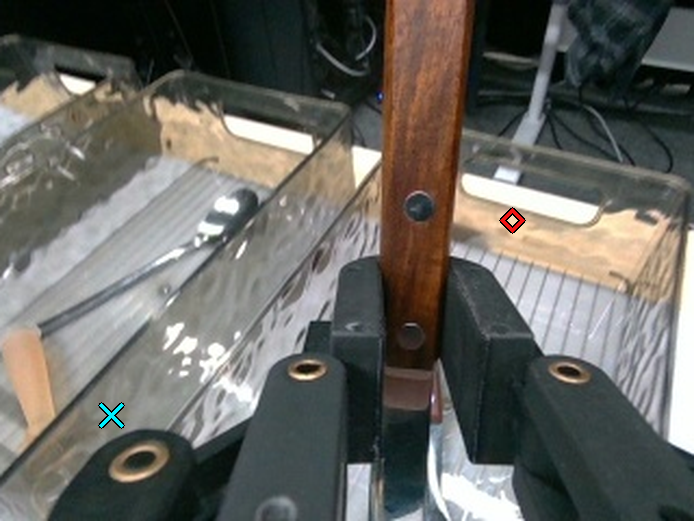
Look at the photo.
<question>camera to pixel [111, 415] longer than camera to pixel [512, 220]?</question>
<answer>No</answer>
